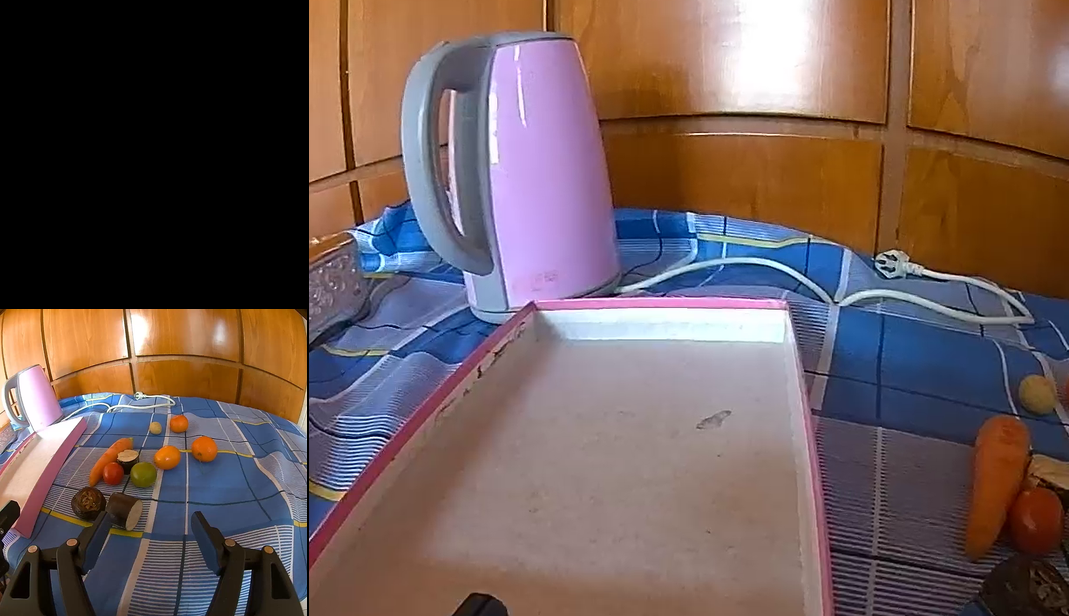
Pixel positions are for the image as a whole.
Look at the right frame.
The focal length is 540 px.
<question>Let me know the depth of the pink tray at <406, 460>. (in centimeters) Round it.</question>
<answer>Approximately 23 cm</answer>
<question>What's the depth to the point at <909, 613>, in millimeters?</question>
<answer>Approximately 156 mm</answer>
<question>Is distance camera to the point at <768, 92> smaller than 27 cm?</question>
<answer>No</answer>
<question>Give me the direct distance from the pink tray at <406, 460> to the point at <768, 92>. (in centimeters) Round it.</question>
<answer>Approximately 49 cm</answer>
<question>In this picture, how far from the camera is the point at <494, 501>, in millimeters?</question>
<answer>Approximately 217 mm</answer>
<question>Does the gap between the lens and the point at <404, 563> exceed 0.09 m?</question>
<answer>Yes</answer>
